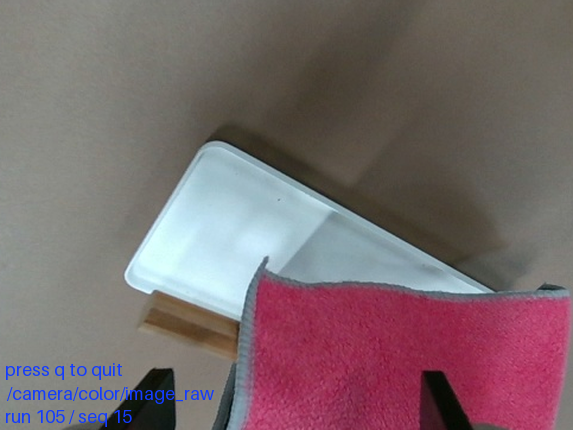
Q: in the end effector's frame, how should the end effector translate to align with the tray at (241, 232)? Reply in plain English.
The planar move that aligns the end effector with the tray at (241, 232) is 39mm left and 40mm up.
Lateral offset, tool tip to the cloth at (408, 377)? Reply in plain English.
Measured sideways from the fingers, the position of the cloth at (408, 377) is 45mm right.
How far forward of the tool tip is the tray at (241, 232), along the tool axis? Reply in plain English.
The remaining forward travel before the fingers are even with the tray at (241, 232) is 103mm.
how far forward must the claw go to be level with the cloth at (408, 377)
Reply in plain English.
Moving straight along its axis, the tool tip reaches the level of the cloth at (408, 377) after 31mm.
